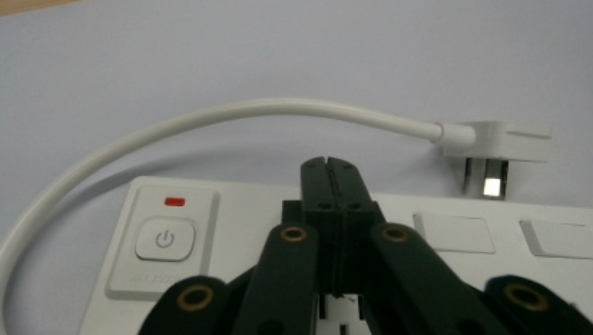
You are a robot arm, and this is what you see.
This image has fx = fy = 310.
* **farther from viewpoint point (108, 259) vs point (523, 112):** Point (523, 112).
* **pixel of the plug:** (494, 142)
* **the small red light z distance from camera:** 0.107 metres.
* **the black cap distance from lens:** Not in this picture.
